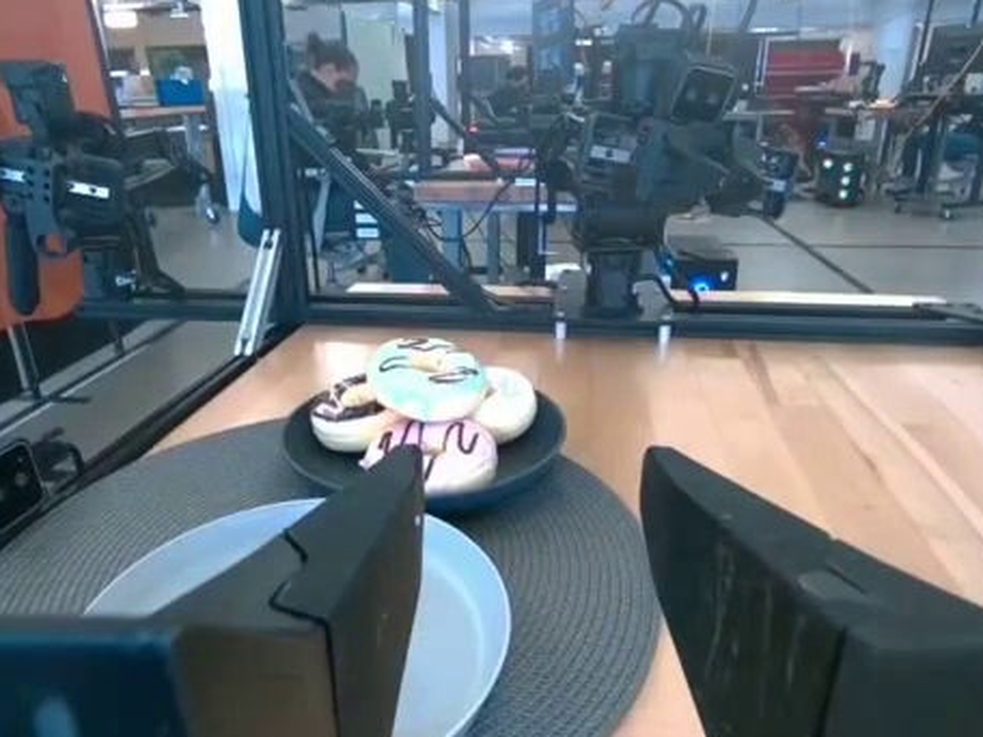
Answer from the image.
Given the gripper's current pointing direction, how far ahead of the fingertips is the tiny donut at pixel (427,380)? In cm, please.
34 cm
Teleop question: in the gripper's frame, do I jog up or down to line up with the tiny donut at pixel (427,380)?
down
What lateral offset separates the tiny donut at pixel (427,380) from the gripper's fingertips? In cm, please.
left 3 cm
